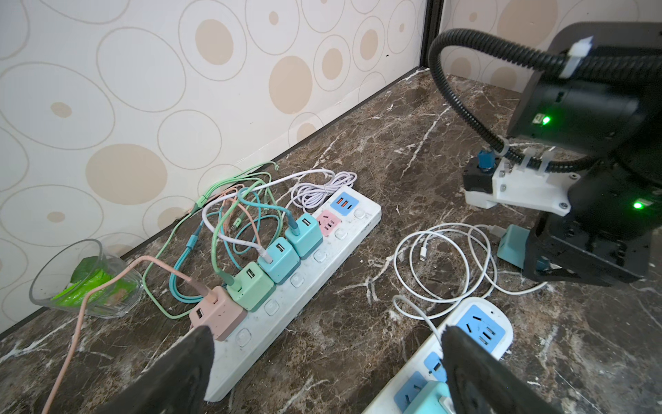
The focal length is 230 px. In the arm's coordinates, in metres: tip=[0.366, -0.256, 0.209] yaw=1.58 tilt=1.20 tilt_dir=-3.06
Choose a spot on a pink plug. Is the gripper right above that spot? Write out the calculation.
Pink plug: at (218, 311)
Spot straight below the gripper: (361, 390)
Error right in the image ~ -0.138 m
Error up in the image ~ 0.058 m
Image right, in the arm's axes = (cos(yaw), sin(yaw)) = (cos(1.58), sin(1.58)) = (-0.009, 1.000)
Image up, in the arm's axes = (-sin(yaw), cos(yaw)) = (-1.000, -0.009)
Move = error right * image right + error up * image up = -0.138 * (-0.009, 1.000) + 0.058 * (-1.000, -0.009) = (-0.057, -0.139) m
New position = tip + move = (0.366, -0.256) + (-0.057, -0.139) = (0.309, -0.395) m
Distance to move = sqrt((-0.057)**2 + (-0.139)**2) = 0.150 m
Lined up (within 0.02 m)? 0.150 >= 0.02, so no
